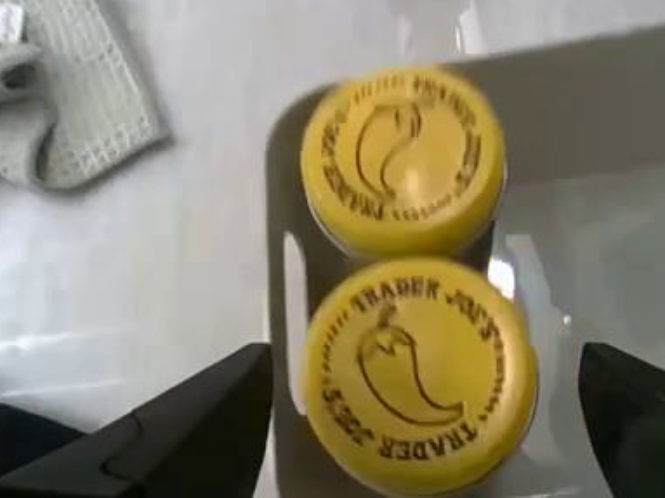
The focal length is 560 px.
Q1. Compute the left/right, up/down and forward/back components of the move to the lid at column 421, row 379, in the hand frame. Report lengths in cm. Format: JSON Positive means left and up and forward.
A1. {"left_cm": 0.2, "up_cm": -0.3, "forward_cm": 0.2}

